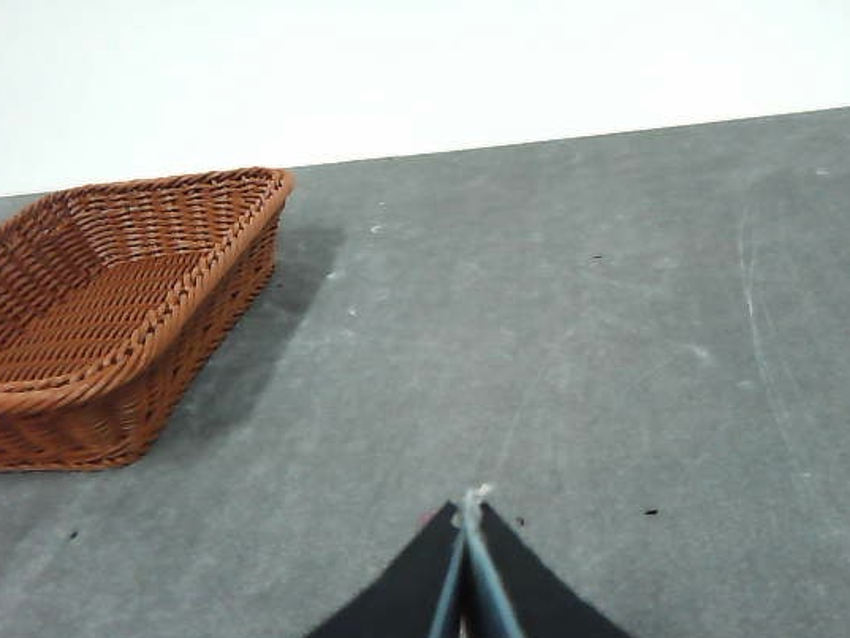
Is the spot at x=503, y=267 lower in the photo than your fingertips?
no

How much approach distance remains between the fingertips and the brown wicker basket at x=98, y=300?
~35.6 centimeters

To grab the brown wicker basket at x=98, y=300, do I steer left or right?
left

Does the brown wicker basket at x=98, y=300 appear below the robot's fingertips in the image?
no

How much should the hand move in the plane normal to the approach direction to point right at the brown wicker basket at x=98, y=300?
left by 25.3 centimeters; down by 5.4 centimeters

